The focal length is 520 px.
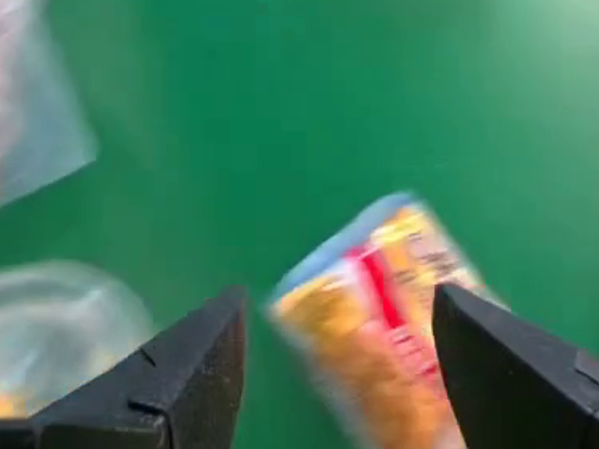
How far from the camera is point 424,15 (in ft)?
1.263

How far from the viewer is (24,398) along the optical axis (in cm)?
27.5

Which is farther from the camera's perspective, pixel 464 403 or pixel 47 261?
pixel 47 261

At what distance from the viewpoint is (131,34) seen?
0.365 m

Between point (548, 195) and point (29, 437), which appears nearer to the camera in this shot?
point (29, 437)

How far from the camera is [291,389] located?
0.285 m

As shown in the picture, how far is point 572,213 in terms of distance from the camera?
13.11 inches

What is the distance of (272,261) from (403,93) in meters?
0.151

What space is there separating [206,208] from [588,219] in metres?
0.244

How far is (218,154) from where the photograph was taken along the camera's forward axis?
0.335m

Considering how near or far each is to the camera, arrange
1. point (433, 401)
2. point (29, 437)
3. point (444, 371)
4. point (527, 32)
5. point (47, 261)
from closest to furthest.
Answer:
1. point (29, 437)
2. point (444, 371)
3. point (433, 401)
4. point (47, 261)
5. point (527, 32)

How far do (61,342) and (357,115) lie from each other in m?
0.229

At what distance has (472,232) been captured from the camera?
0.324 m

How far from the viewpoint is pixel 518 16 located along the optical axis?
1.280 ft

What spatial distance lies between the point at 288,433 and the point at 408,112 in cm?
21.8

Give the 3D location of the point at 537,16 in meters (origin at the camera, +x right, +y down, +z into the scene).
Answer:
(0.181, -0.158, 0.391)

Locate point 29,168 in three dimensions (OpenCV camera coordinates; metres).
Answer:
(-0.167, -0.035, 0.321)

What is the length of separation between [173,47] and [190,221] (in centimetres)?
13.2

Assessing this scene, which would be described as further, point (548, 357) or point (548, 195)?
point (548, 195)

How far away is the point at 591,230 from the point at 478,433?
0.291 metres

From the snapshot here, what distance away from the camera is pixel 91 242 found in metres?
0.309

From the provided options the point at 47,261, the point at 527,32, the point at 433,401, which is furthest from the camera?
the point at 527,32

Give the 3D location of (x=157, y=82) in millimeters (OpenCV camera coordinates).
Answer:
(-96, -96, 352)
